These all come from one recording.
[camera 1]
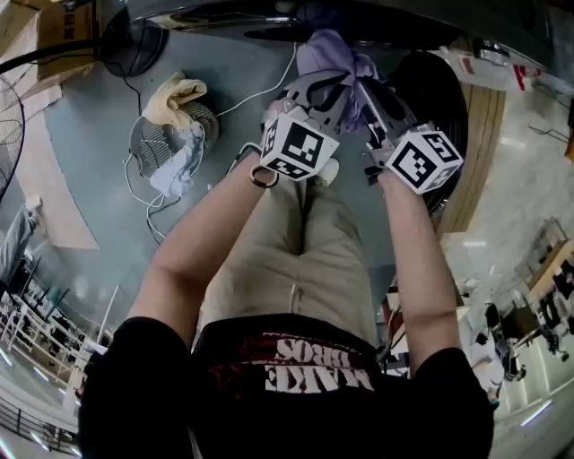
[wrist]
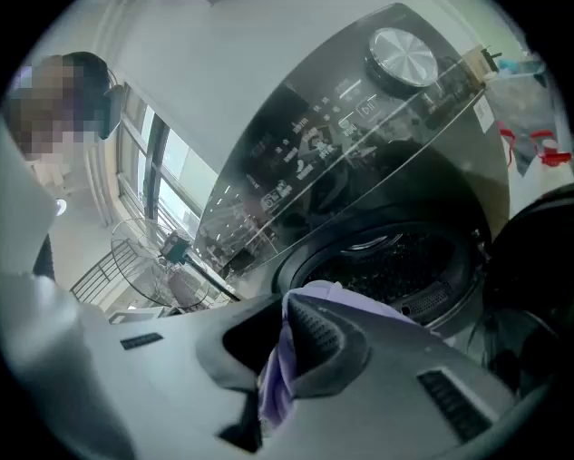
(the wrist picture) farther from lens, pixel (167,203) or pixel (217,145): pixel (167,203)
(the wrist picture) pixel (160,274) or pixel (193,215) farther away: pixel (160,274)
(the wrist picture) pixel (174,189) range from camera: 1.56 metres
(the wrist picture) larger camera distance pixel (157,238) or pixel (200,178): pixel (157,238)
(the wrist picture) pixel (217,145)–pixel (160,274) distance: 3.47 metres
